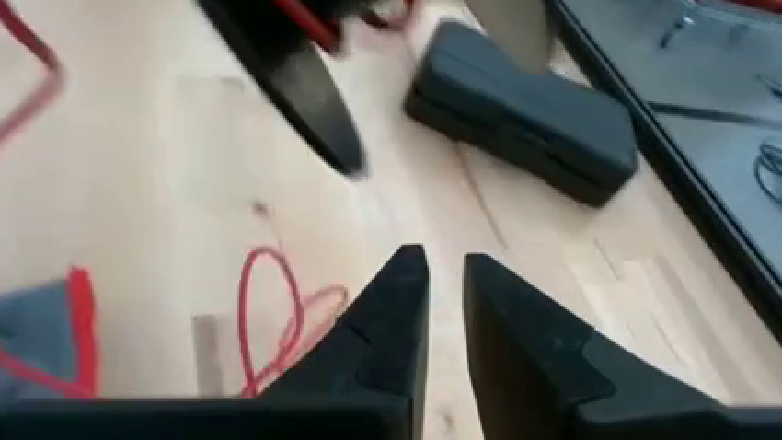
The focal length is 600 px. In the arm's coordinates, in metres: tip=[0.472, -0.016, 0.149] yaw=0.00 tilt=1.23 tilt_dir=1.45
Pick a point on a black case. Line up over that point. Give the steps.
Black case: pixel (538, 120)
Going straight down, the gripper lands: below the picture
Offset right in the picture ~ 0.122 m
Offset up in the picture ~ 0.235 m
Picture right, in the arm's axes = (cos(yaw), sin(yaw)) = (cos(0.00), sin(0.00)) = (1.000, 0.000)
Picture up, in the arm's axes = (-sin(yaw), cos(yaw)) = (0.000, 1.000)
Move = offset right * picture right + offset up * picture up = 0.122 * (1.000, 0.000) + 0.235 * (0.000, 1.000) = (0.122, 0.235) m
Target = tip + move = (0.472, -0.016) + (0.122, 0.235) = (0.594, 0.219) m
Length of the move = sqrt(0.122**2 + 0.235**2) = 0.265 m
Lined up to begin with (within 0.02 m)? 0.265 >= 0.02, so no
